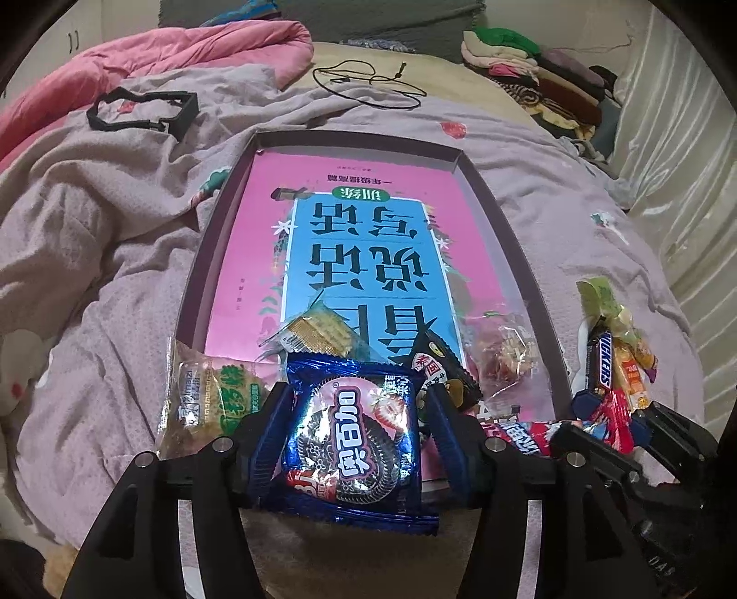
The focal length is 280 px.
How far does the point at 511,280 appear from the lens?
203 millimetres

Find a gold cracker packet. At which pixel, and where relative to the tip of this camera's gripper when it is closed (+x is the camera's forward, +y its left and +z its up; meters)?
[318,328], offset (0.014, 0.022, 0.028)

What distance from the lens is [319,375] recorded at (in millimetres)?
110

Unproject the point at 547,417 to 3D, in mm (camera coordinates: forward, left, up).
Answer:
(150, -123, -67)

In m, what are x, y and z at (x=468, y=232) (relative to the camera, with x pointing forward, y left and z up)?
(0.234, -0.094, 0.074)

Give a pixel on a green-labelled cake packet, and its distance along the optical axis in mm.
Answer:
[212,401], 106 mm

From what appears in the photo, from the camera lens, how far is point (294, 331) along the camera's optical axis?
0.142m

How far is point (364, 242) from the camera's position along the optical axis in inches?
8.20

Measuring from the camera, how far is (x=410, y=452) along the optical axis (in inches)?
3.79

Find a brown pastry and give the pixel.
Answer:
[505, 357]

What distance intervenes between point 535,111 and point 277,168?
1.637 m

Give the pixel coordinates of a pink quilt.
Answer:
[184,51]

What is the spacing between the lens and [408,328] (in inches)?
7.03

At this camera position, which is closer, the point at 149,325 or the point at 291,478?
the point at 291,478

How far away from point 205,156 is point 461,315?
0.293 m

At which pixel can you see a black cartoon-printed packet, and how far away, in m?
[442, 369], 0.143 m

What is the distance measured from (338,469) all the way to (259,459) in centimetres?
3.2

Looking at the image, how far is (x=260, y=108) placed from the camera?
29.6 cm

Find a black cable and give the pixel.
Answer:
(368, 84)

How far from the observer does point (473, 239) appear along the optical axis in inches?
9.09

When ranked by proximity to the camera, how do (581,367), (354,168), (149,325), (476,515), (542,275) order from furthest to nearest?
1. (354,168)
2. (542,275)
3. (581,367)
4. (149,325)
5. (476,515)

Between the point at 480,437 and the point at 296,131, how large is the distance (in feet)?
0.976

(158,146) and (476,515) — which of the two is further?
(158,146)
